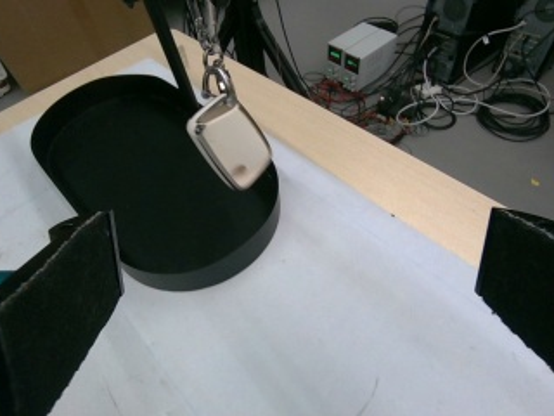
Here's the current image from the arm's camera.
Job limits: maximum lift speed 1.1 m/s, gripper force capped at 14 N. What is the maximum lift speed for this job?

The maximum lift speed is 1.1 m/s.

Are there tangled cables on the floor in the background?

Yes, there are tangled cables on the floor behind the table.

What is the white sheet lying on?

The white sheet is lying on a light wooden table.

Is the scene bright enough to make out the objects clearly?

Yes, the scene is lit well enough to make out the objects clearly.

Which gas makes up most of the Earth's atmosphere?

Nitrogen makes up most of the Earth's atmosphere.

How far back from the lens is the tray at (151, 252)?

That's 30.2 centimetres.

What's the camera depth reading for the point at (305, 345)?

Approximately 25.1 centimetres.

